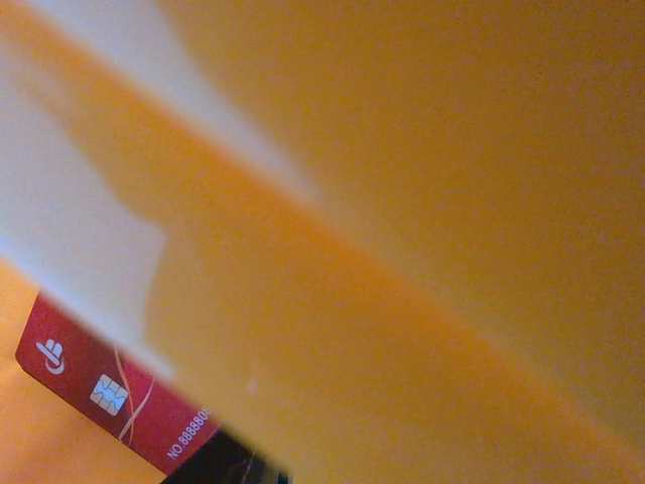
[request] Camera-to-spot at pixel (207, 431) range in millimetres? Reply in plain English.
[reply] Around 101 mm.
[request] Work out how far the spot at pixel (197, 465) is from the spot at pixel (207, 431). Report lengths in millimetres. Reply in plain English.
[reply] Best guess: 53 mm.
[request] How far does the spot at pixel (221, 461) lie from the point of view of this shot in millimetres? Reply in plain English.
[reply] About 54 mm from the camera.
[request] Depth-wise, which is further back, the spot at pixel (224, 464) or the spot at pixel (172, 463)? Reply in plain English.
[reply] The spot at pixel (172, 463), it's more distant.
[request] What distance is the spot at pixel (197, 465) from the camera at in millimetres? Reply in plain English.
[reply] Depth: 54 mm.
